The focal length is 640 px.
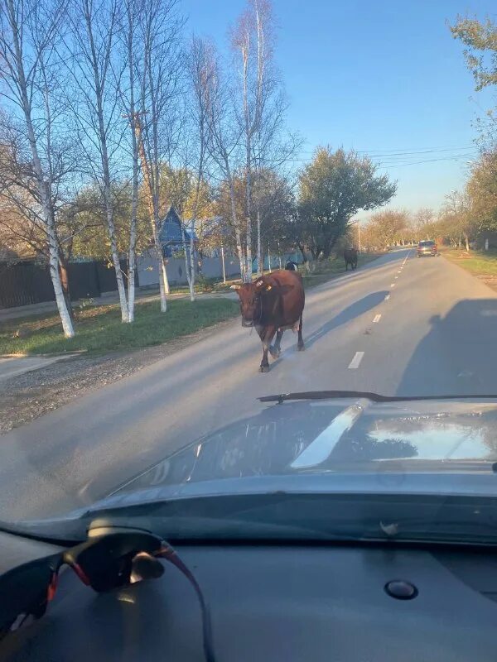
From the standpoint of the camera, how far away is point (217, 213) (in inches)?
1378

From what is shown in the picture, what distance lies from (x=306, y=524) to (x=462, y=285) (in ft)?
77.9

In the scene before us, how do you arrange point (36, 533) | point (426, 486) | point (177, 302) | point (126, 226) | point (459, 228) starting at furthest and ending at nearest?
point (459, 228) > point (177, 302) > point (126, 226) > point (36, 533) > point (426, 486)

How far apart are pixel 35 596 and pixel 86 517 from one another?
78cm

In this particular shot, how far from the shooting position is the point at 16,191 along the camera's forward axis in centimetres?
1755

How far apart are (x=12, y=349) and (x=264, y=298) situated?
26.5 ft

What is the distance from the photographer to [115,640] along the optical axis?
6.10 feet

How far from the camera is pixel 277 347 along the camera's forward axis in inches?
454

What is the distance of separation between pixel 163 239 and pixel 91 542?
35834 millimetres

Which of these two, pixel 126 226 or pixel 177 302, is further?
pixel 177 302

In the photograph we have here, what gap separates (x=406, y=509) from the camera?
89.9 inches

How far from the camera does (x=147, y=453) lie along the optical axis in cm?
637

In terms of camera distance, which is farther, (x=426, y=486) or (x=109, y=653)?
(x=426, y=486)

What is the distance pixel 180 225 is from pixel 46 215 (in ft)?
33.3

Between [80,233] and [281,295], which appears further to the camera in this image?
[80,233]

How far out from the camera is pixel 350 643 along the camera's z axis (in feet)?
5.86

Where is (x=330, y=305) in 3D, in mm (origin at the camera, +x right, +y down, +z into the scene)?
(2670, -827, 20797)

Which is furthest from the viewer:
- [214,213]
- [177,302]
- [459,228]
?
[459,228]

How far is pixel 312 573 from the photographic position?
2135 millimetres

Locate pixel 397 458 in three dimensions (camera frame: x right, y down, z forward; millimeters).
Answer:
(662, 566, 2828)

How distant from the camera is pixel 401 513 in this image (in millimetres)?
2279

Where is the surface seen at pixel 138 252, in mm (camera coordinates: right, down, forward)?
(-5121, -3652, 29656)

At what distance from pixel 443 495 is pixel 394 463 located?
1.45ft
